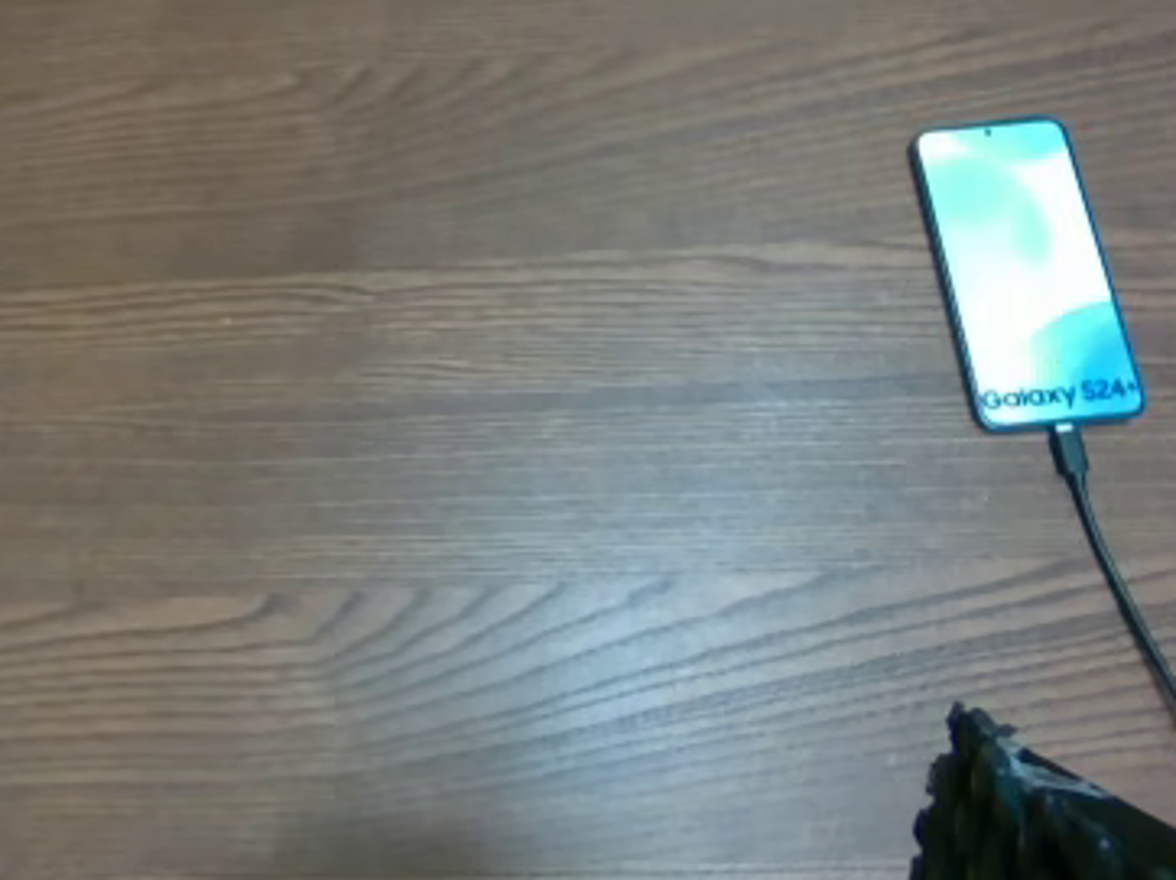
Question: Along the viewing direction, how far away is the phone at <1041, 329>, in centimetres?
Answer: roughly 49.5 centimetres

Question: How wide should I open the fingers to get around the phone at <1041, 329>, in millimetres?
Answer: roughly 77 millimetres

